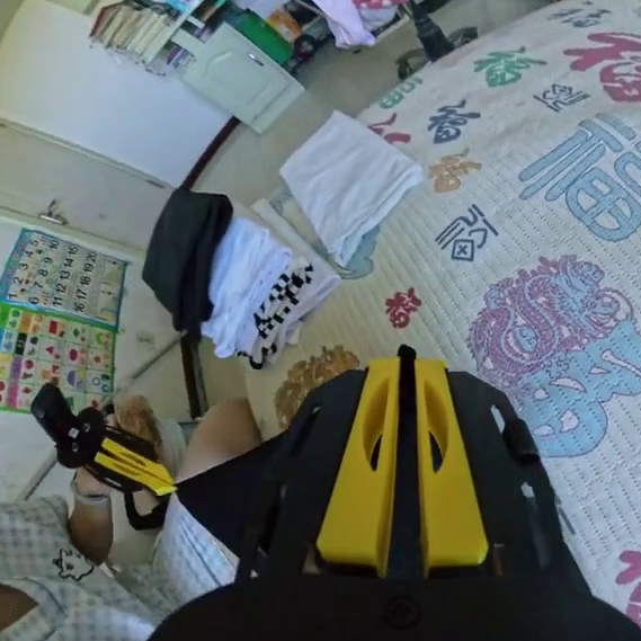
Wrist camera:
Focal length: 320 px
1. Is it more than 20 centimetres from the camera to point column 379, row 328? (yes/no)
Yes
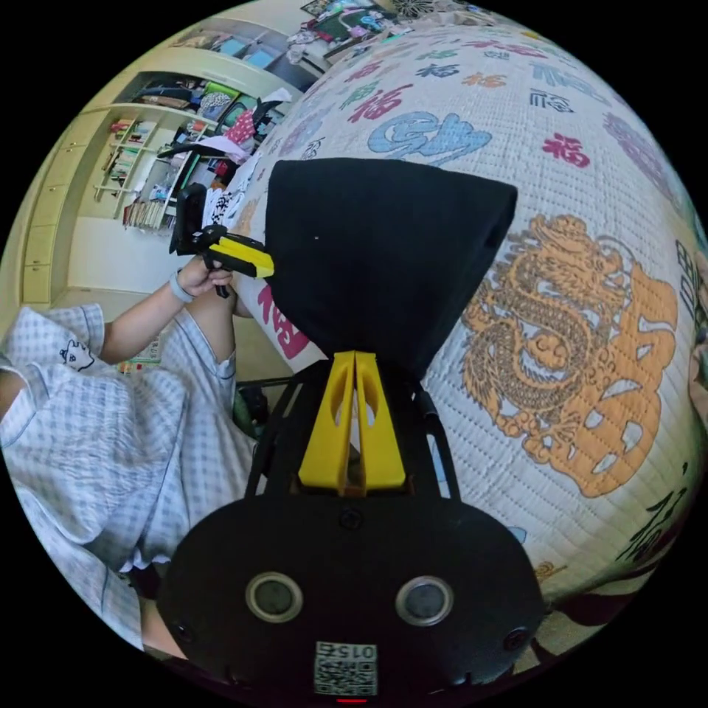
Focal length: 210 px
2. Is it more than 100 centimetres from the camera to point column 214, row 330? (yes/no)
No
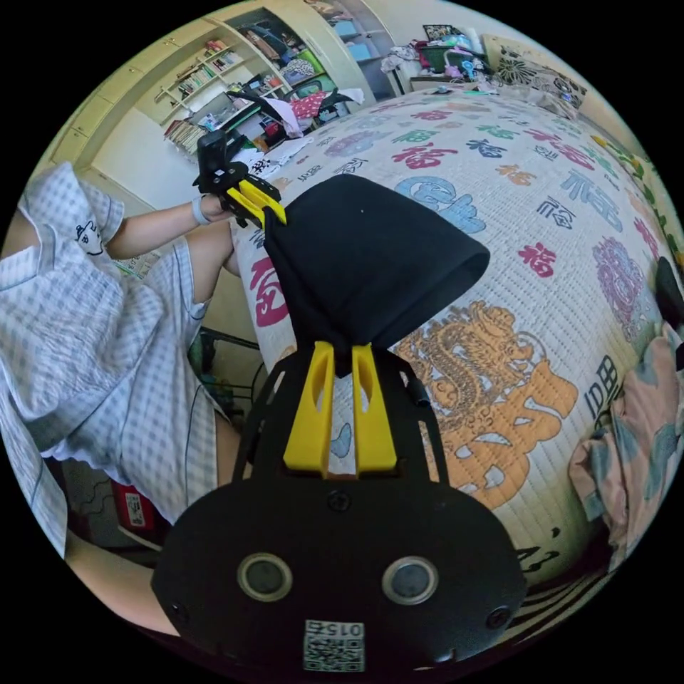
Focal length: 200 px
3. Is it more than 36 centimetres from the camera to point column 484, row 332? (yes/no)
No
